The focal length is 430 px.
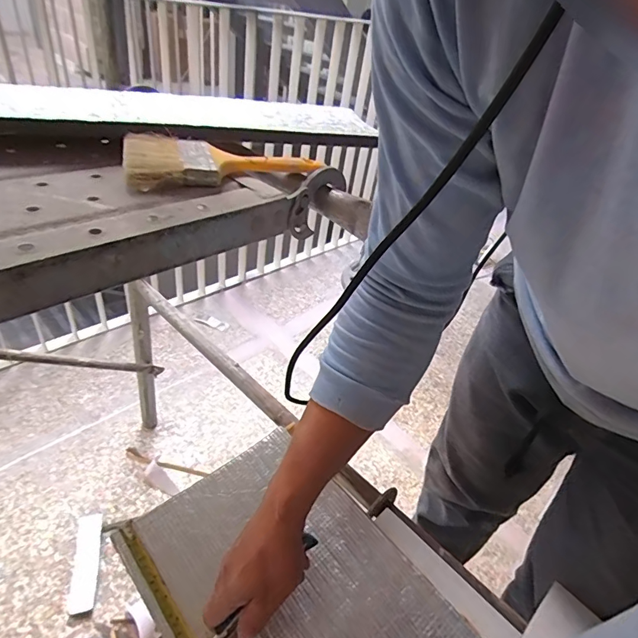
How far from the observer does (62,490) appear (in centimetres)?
104.0

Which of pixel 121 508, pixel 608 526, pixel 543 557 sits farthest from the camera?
pixel 121 508

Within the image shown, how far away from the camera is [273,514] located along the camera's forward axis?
389 mm

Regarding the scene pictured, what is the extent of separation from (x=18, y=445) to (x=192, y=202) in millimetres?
1060

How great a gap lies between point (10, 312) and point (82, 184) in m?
0.16

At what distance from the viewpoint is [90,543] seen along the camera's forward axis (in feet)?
3.13

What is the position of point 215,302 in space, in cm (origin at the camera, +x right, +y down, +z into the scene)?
(-41.0, -6.7, 169.0)

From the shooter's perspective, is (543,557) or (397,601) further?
(543,557)

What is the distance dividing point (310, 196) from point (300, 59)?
135.5cm

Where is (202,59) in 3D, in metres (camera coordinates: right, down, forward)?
(-0.351, -0.780, 1.278)

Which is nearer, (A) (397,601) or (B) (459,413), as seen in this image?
(A) (397,601)

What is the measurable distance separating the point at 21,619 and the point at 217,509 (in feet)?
2.14

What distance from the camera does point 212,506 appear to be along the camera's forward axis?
53.7 cm

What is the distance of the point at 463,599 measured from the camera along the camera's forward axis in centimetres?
50.7

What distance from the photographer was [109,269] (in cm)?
34.4

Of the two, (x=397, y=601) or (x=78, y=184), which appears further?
(x=397, y=601)

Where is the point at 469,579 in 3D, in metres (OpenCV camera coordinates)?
(0.189, 0.327, 0.536)

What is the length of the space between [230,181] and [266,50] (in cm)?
125.5

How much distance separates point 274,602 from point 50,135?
1.676 ft

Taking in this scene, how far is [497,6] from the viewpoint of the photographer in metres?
0.20

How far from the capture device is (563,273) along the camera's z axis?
265 mm

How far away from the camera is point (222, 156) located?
47.4 cm

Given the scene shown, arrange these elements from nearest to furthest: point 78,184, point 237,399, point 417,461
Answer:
point 78,184 → point 417,461 → point 237,399
